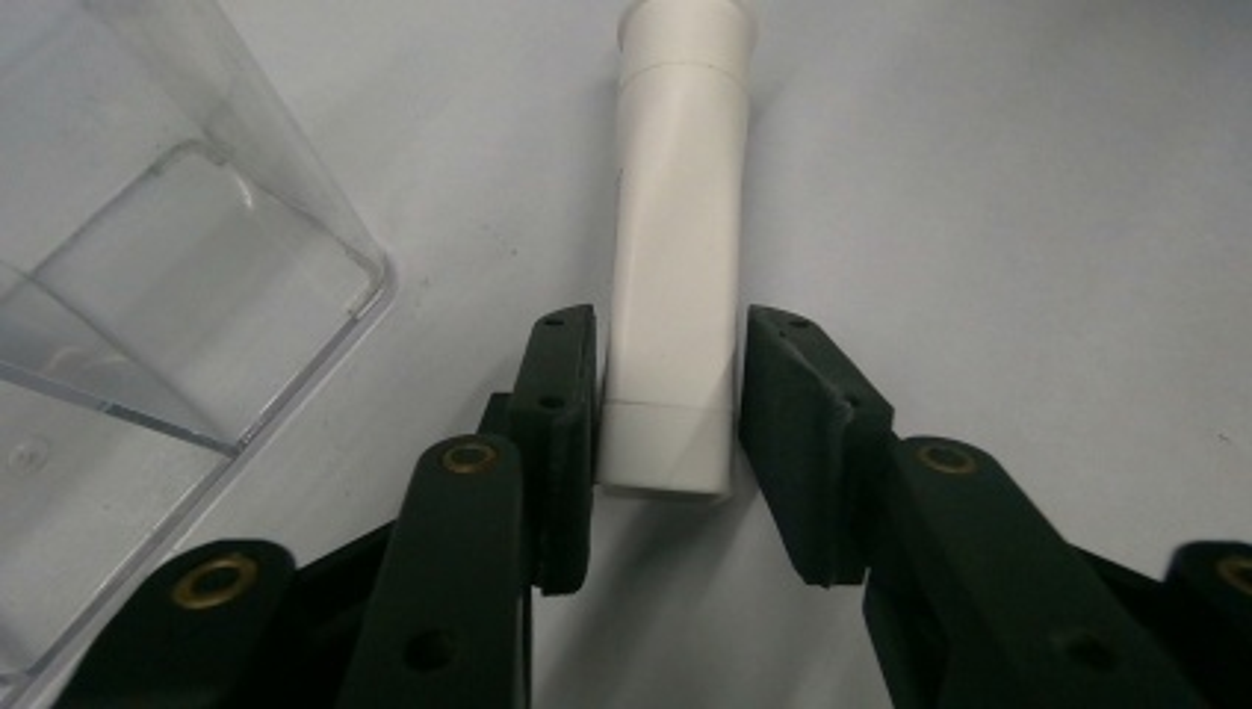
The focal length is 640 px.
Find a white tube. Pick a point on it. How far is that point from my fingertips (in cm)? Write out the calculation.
Where the fingertips would meet: pixel (683, 366), depth ≈ 11.2 cm
White tube: pixel (680, 252), depth ≈ 9.0 cm
Forward = object depth - fingertip depth = 9.0 - 11.2 = -2.2 cm
Right of the fingertips ≈ -0.2 cm
Down from the fingertips ≈ -1.6 cm
Straight-line distance = sqrt(forward^2 + right^2 + down^2) = sqrt((-2.2)^2 + (-0.2)^2 + (-1.6)^2) = 2.7 cm
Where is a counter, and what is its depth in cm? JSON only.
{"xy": [1032, 178], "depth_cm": 13.0}
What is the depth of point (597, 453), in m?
0.083
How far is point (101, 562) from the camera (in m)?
0.101
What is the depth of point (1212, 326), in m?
0.119
